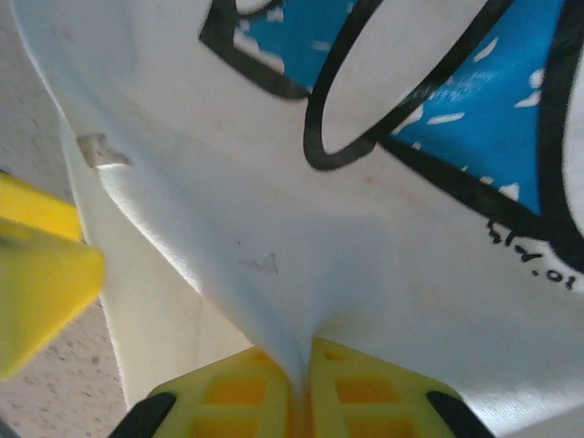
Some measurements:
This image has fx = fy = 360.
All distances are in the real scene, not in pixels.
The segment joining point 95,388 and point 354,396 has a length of 19 cm.
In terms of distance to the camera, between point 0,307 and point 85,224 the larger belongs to point 85,224.
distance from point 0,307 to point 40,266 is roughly 1 cm
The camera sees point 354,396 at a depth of 7 cm.
